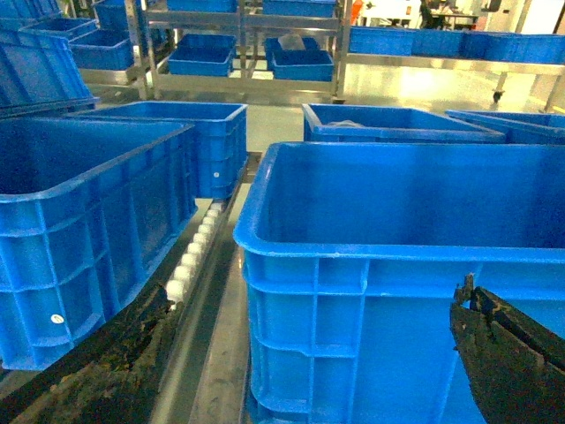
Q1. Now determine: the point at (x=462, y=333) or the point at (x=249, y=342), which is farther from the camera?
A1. the point at (x=249, y=342)

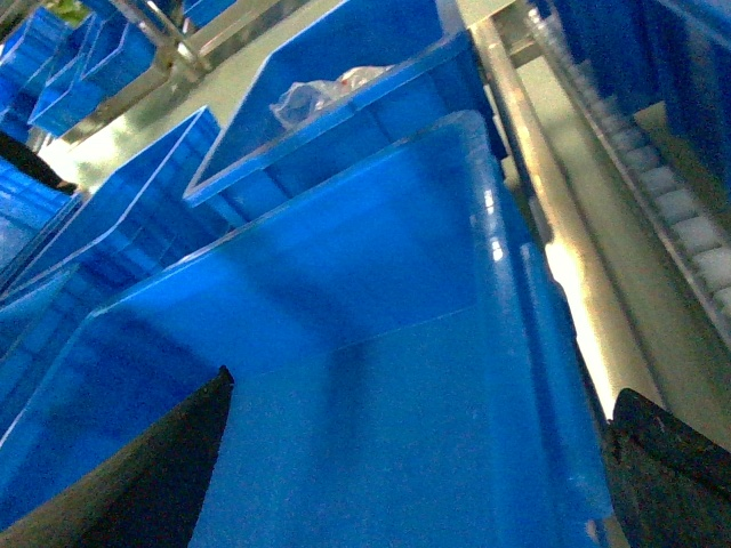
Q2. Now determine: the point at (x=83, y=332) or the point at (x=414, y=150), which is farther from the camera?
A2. the point at (x=83, y=332)

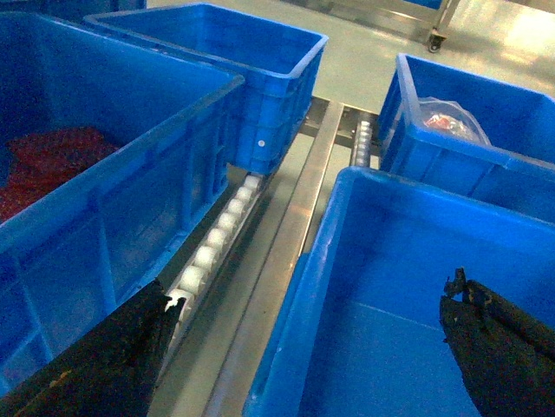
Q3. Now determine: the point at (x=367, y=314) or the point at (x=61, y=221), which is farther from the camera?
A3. the point at (x=367, y=314)

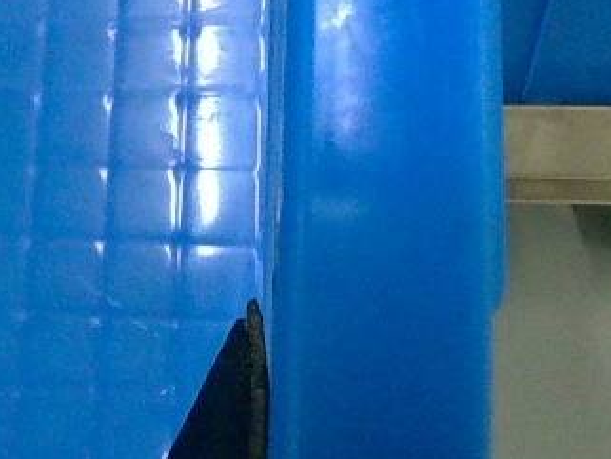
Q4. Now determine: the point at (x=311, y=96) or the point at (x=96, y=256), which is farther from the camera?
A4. the point at (x=96, y=256)

